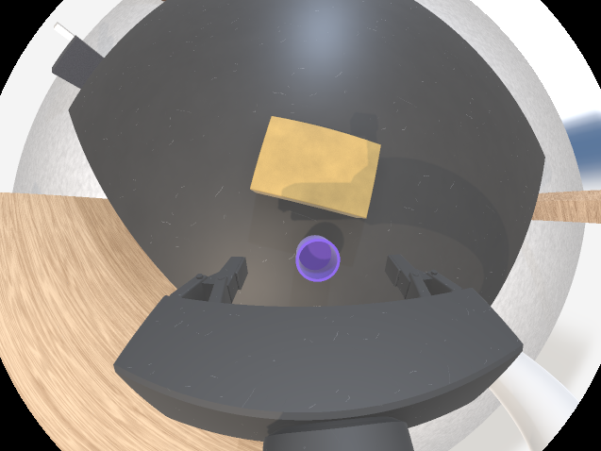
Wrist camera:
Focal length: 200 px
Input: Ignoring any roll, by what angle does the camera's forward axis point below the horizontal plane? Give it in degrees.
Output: 87
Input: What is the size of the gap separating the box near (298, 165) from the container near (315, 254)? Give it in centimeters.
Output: 3.5
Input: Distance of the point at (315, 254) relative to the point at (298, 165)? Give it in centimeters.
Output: 11.6
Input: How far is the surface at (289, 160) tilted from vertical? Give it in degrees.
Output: 90
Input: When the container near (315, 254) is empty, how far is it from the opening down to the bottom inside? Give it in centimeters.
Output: 4.0
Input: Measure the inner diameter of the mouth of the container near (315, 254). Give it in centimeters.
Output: 4.4
